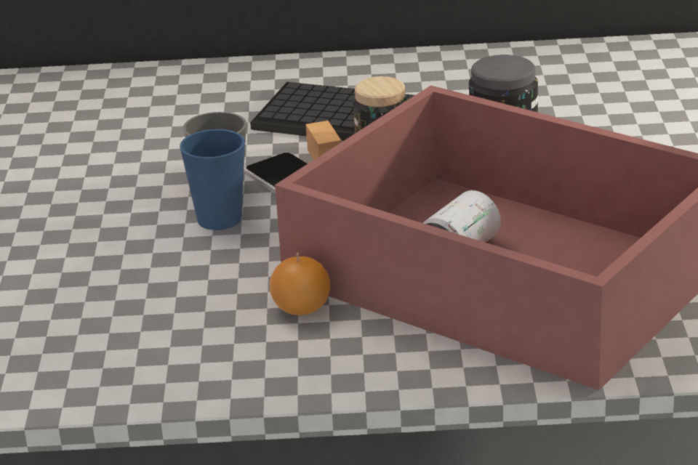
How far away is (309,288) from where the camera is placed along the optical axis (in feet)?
5.94

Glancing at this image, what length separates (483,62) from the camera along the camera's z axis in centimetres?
206.9

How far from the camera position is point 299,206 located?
6.048ft

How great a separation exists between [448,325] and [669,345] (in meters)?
0.23

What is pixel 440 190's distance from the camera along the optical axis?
207.1 cm

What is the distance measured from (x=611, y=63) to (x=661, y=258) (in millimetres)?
697

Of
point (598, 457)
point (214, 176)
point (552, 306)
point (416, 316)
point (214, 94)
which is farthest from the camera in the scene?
point (598, 457)

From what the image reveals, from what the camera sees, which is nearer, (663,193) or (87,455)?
(663,193)

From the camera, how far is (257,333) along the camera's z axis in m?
1.82

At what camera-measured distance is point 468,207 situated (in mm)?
1909

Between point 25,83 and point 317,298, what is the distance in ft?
2.57

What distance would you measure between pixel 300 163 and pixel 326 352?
1.378 feet

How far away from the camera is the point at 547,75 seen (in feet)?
7.73

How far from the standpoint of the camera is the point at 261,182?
6.918 feet

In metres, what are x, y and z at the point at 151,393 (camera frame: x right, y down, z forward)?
(-0.199, 0.162, 1.728)

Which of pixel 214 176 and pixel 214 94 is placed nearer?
pixel 214 176

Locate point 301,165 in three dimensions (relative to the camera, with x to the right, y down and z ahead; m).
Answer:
(-0.059, -0.084, 2.136)
